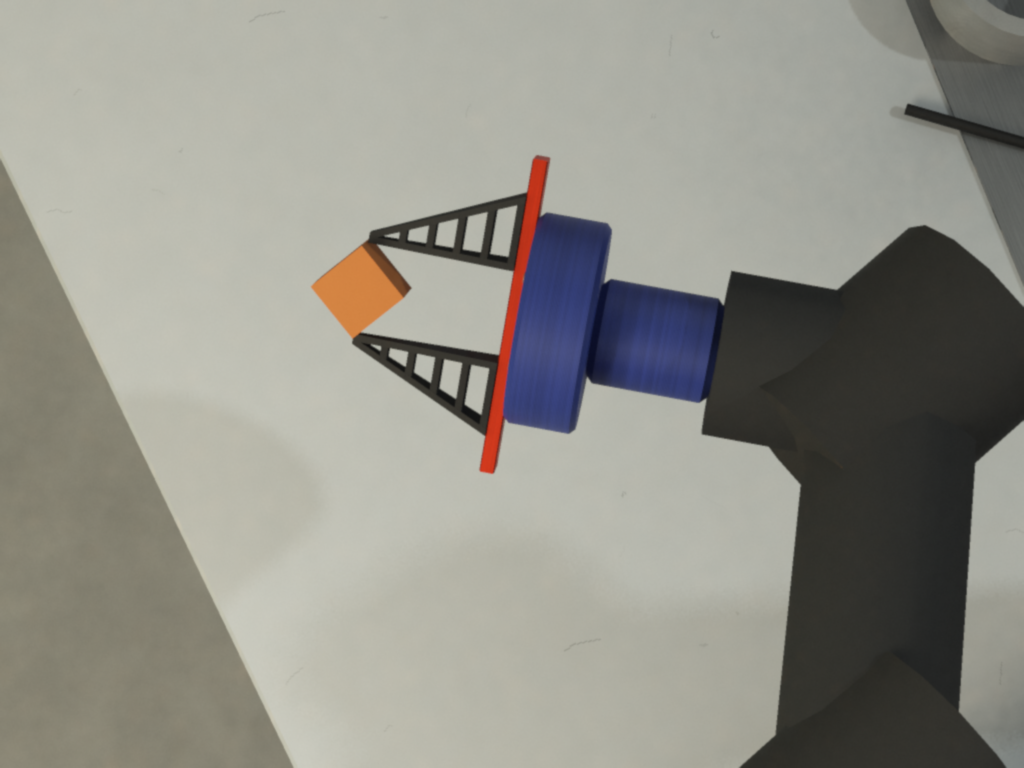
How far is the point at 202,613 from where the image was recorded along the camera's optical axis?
199.6 cm

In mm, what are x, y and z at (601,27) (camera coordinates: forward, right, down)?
(1362, 47, -185)

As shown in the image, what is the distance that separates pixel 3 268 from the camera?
6.685 feet

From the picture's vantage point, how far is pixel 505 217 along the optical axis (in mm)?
1343

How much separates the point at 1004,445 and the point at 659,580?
189mm

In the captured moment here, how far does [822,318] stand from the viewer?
3.233ft

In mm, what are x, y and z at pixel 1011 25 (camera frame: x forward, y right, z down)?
(1316, 251, -180)

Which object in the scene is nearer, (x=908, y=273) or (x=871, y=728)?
(x=871, y=728)

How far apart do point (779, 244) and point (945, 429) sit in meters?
0.386

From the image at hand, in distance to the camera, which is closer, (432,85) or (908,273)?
(908,273)

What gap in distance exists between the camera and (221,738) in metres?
1.981

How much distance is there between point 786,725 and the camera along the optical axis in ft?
3.052

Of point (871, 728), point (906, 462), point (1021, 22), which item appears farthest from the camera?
point (1021, 22)

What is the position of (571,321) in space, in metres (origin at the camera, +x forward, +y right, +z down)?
(0.974, 0.022, -0.023)

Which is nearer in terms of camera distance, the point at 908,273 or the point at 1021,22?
the point at 908,273

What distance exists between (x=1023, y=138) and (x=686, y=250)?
0.184 m

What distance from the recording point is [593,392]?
4.360 feet

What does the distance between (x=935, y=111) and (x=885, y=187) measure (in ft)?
0.154

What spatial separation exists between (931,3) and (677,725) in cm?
39.8

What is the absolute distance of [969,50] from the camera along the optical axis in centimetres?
136.2

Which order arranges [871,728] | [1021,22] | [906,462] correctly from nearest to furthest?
[871,728]
[906,462]
[1021,22]

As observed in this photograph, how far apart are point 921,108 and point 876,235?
7.0 cm

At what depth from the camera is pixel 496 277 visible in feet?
4.389
